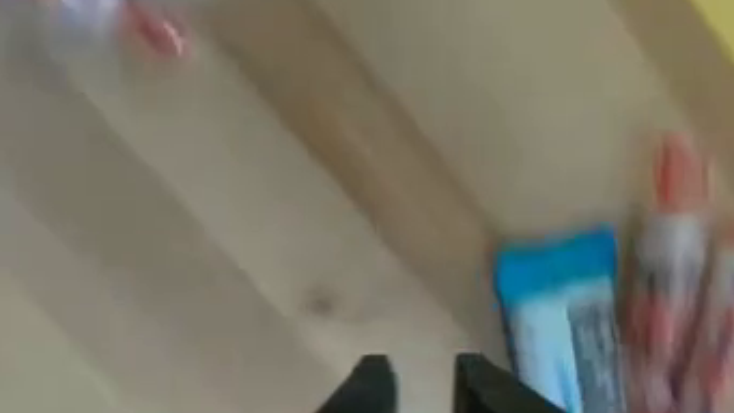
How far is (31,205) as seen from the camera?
16.7 centimetres

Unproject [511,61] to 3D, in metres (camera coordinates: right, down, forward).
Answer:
(0.035, -0.035, 0.174)

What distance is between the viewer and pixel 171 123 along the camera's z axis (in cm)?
16.7

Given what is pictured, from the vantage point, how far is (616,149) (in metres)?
0.180

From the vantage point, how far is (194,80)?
0.166 m

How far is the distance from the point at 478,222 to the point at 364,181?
3.1 cm

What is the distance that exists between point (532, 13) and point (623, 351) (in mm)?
93

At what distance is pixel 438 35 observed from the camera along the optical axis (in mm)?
171

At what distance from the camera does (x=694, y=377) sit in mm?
183

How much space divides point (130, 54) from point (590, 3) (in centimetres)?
10.9

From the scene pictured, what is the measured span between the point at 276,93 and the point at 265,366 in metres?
0.069

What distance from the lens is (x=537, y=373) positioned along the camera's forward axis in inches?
7.03

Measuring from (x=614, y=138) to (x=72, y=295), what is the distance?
0.463 feet

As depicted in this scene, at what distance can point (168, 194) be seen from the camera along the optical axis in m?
0.170

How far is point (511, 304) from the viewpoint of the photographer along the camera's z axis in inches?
6.92

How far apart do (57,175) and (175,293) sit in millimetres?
39

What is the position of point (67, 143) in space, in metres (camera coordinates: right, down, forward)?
(-0.069, -0.015, 0.165)

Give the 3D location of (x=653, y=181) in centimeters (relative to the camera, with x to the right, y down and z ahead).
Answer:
(7.5, -0.6, 18.3)
